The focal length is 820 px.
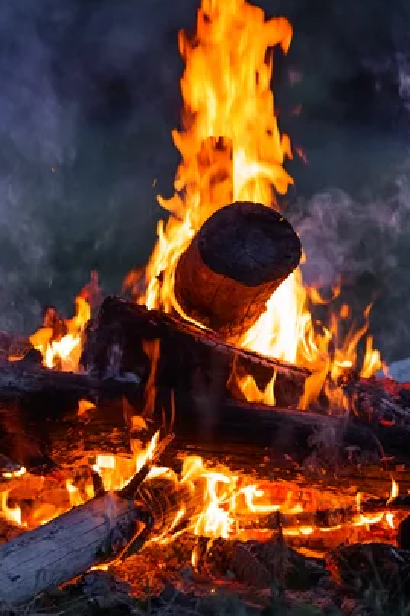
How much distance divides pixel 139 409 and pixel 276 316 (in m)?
1.87

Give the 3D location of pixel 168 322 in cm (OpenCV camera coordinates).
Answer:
(-23, 9, 507)

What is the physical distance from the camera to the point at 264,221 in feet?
17.8

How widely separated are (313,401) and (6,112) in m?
10.1

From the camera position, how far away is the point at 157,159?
14.2m

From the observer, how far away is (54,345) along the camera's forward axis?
5.76 m

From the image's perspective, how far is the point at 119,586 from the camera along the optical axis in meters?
4.40

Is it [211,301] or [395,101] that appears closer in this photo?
[211,301]

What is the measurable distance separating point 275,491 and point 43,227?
8607mm

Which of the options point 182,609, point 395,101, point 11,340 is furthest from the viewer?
point 395,101

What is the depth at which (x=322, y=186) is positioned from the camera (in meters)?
14.5

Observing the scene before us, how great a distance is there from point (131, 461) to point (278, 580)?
143cm

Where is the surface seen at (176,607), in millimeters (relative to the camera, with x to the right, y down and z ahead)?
(-134, 1399, 3937)

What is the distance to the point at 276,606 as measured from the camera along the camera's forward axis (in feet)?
11.6

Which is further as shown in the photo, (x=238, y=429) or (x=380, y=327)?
(x=380, y=327)

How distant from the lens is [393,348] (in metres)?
14.8

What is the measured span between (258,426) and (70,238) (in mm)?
9075

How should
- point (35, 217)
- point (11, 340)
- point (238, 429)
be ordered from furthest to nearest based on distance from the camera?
point (35, 217) → point (11, 340) → point (238, 429)

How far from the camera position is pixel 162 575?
4712 mm

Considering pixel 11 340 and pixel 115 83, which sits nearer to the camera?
pixel 11 340

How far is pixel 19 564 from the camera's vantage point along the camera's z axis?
4.09 meters

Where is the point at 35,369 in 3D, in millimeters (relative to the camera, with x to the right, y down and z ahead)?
(-995, 360, 4868)

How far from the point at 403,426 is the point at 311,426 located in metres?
0.61
